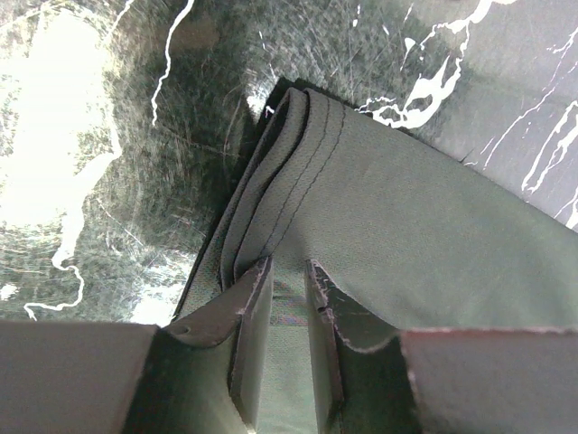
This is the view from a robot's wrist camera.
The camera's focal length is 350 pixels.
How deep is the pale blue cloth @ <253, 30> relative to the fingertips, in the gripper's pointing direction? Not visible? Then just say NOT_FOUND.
NOT_FOUND

Can you see the shirt? Write 1 for yes and 0 for no.
1

